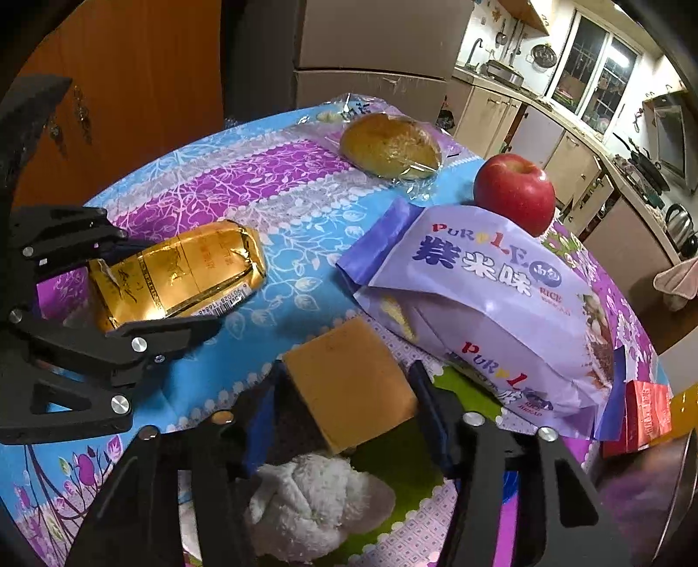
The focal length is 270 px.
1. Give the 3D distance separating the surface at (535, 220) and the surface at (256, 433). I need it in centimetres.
21.1
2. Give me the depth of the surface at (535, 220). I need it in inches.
6.1
